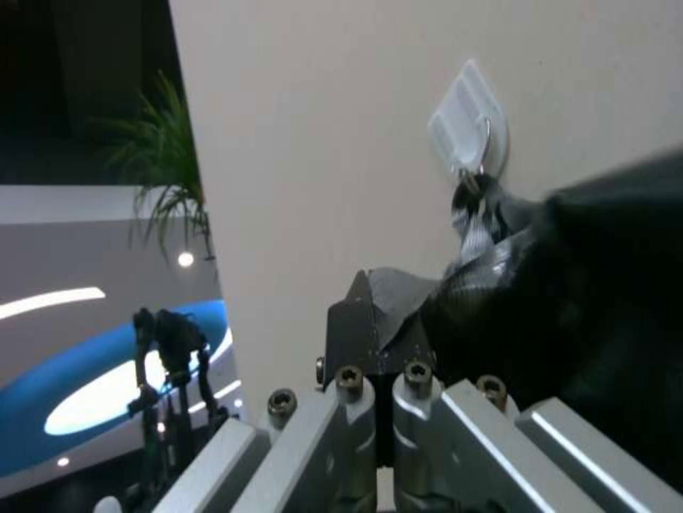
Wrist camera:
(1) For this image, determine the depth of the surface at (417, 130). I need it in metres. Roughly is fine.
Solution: The camera is 0.23 m from the surface at (417, 130).
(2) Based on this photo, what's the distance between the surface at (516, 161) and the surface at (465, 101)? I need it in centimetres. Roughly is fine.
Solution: ~4 cm
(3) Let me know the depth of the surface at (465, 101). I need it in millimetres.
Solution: About 196 mm.
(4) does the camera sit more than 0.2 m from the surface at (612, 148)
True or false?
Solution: False.
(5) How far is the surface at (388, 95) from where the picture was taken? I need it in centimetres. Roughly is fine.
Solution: It's about 25 cm away.
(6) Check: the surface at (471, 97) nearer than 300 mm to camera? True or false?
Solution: True.
